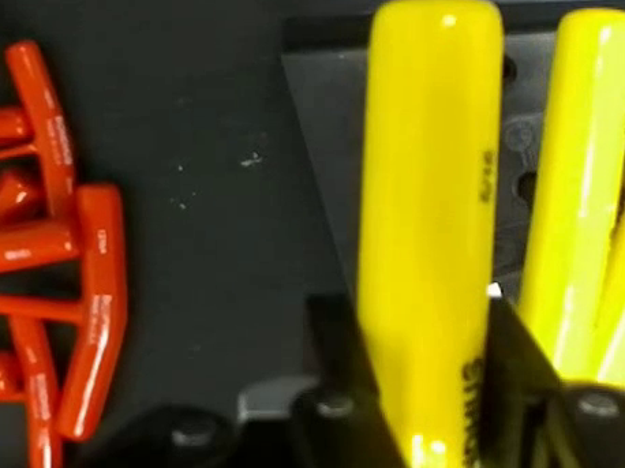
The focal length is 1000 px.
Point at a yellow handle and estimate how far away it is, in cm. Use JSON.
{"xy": [437, 49], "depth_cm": 14.2}
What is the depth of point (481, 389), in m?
0.153
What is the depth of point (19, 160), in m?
0.391
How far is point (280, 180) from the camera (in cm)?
37.6
